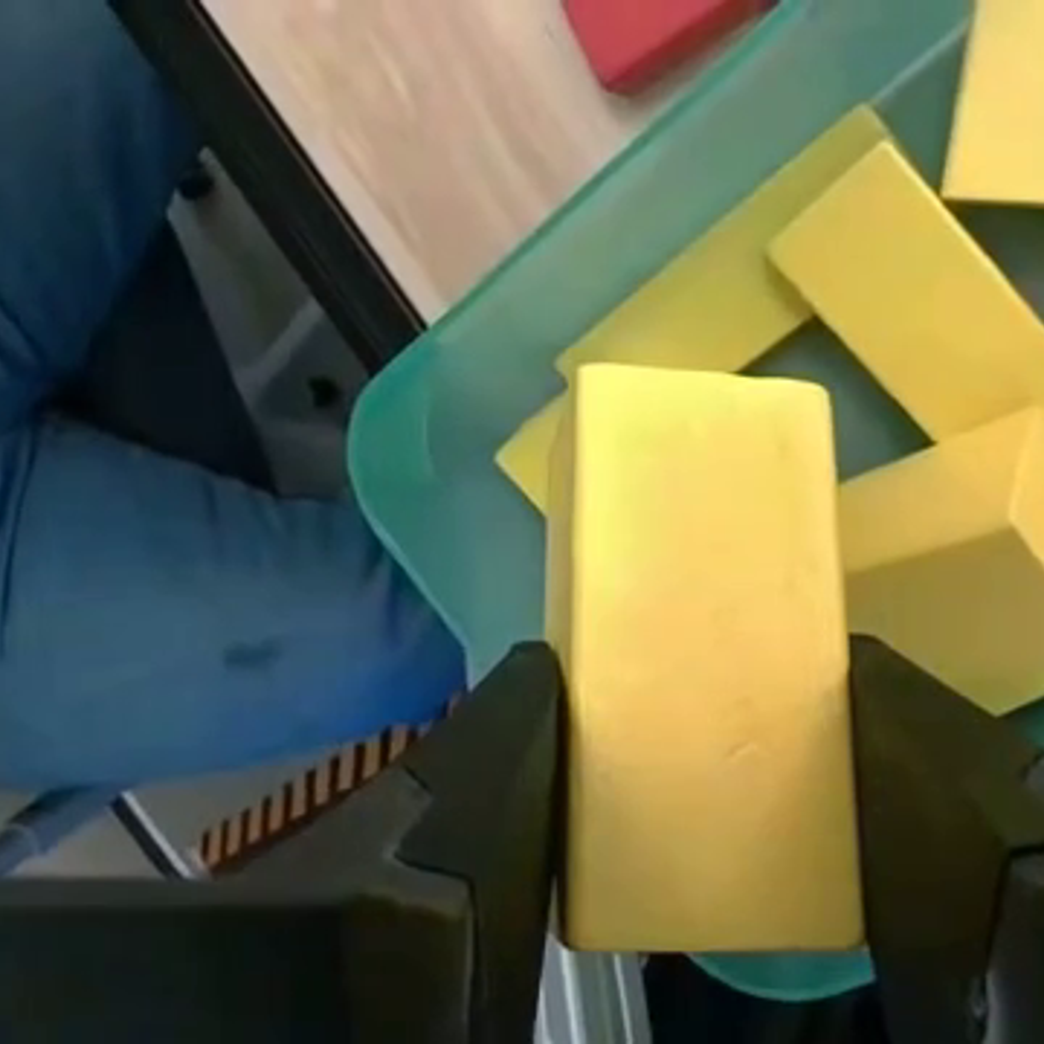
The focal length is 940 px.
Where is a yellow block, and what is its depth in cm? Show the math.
Location: (694, 619)
Edge pixels: (682, 373), (713, 949)
Size in the image = sqrt((713 - 682)^2 + (949 - 373)^2) = 577 px
Physical size: about 5.9 cm
Distance = focal length * physical size / size in the image = 940 * 5.9 / 577 = 9.6 cm
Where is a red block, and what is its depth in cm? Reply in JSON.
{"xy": [622, 53], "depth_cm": 17.9}
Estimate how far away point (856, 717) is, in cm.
9.1
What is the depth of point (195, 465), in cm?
76.6
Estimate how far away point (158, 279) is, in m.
0.74
